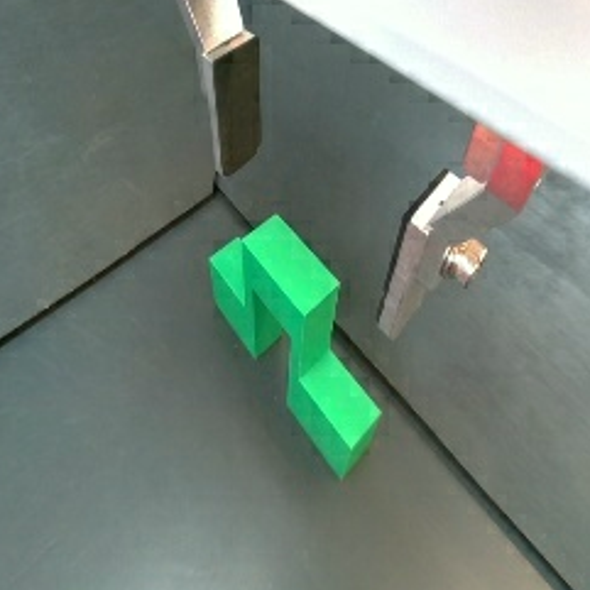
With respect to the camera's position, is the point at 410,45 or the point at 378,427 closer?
the point at 410,45

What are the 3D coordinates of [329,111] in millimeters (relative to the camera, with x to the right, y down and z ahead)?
(31, -124, 347)

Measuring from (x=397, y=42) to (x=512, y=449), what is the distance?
0.261 meters

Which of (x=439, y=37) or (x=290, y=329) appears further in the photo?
(x=290, y=329)

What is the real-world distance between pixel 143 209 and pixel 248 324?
6.05 inches

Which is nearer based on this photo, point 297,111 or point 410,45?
point 410,45

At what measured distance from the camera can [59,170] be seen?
12.98 inches

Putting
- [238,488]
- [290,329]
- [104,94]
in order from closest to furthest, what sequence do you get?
[290,329] → [238,488] → [104,94]

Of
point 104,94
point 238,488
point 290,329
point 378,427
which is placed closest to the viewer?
point 290,329

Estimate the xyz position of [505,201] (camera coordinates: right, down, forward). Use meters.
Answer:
(0.051, -0.017, 0.094)

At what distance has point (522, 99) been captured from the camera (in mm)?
62

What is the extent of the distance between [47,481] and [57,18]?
11.23 inches

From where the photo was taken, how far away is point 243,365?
0.321 m

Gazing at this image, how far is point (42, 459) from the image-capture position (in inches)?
10.76

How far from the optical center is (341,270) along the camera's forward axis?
1.098 ft

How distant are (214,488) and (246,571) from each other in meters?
0.048

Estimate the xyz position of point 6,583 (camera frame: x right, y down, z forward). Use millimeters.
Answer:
(-184, 138, 235)

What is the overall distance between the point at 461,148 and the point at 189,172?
256 millimetres

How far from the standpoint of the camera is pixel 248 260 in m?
0.255

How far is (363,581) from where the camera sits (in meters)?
0.250

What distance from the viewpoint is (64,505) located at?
0.851 feet

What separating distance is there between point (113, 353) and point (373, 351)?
218 mm

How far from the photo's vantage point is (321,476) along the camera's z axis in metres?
0.282
